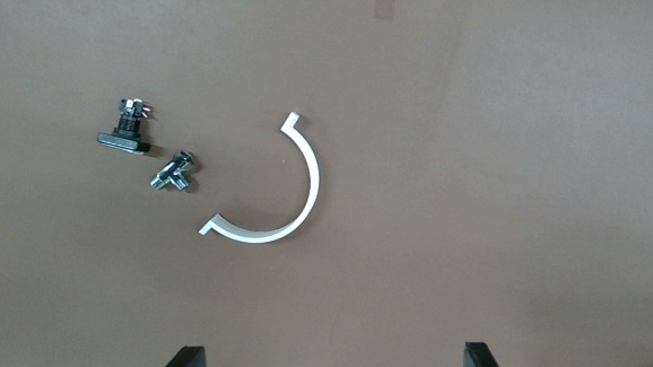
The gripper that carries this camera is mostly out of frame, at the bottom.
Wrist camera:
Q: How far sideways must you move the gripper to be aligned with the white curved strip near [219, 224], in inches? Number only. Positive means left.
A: +7.0
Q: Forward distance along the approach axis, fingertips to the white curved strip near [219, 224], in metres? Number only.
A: 0.397
